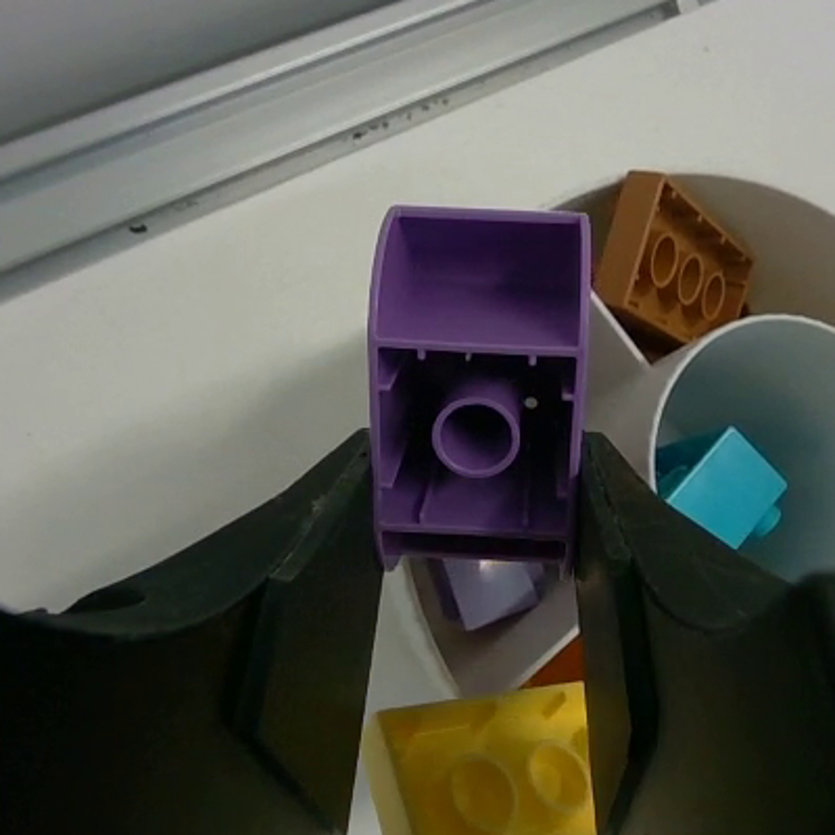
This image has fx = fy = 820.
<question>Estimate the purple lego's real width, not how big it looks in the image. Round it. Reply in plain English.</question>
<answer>3 centimeters</answer>
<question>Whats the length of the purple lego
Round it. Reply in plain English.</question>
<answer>close to 6 centimeters</answer>
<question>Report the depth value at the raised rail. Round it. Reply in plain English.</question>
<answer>31 centimeters, roughly.</answer>
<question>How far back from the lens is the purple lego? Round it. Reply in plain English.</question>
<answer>Roughly 13 centimeters from the viewpoint.</answer>
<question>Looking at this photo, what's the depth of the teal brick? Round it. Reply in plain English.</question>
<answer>Around 18 centimeters.</answer>
